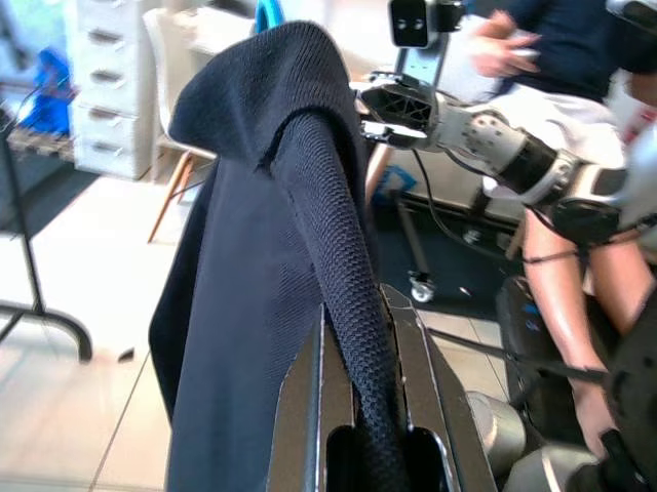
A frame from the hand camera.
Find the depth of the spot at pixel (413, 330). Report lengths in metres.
0.080 metres, roughly.

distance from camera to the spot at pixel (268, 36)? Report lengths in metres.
It's roughly 0.120 metres from the lens.

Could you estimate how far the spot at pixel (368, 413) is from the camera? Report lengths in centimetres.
The depth is 6.8 centimetres.

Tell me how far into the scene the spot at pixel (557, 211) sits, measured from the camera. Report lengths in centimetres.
The camera is 39.7 centimetres from the spot at pixel (557, 211).

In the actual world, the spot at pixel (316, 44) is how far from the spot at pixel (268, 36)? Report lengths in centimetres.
About 1.7 centimetres apart.

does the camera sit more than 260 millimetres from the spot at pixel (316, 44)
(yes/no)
no

